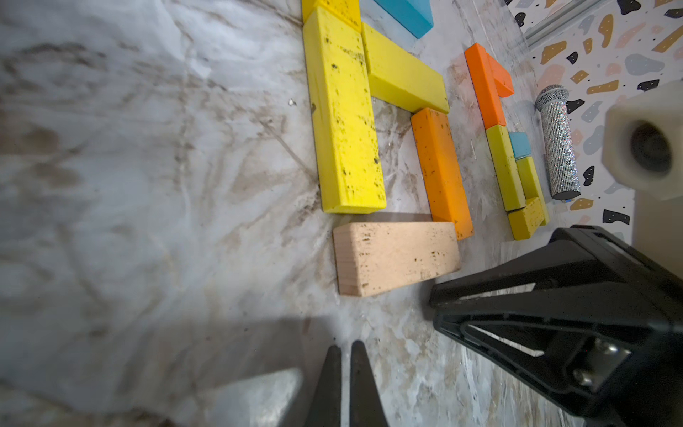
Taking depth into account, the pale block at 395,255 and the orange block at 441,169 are 8 cm apart.
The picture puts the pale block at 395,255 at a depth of 11 cm.
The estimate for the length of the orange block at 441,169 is 8 cm.
